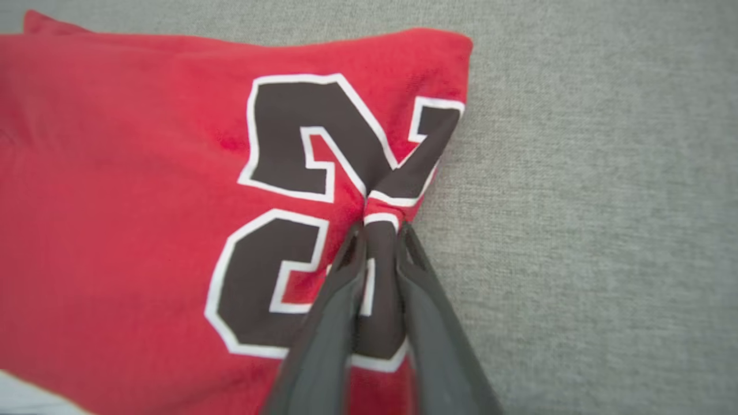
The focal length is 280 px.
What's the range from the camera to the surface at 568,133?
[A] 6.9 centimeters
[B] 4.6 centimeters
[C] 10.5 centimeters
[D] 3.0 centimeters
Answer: C
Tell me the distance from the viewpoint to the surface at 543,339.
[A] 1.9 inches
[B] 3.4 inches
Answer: B
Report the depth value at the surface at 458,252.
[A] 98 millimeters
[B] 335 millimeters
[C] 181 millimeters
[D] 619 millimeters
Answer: A
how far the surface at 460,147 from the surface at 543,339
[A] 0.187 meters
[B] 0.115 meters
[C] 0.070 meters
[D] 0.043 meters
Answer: C
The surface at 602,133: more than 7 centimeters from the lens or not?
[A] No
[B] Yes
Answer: B
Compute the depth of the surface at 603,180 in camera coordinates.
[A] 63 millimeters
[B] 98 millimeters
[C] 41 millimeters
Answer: B
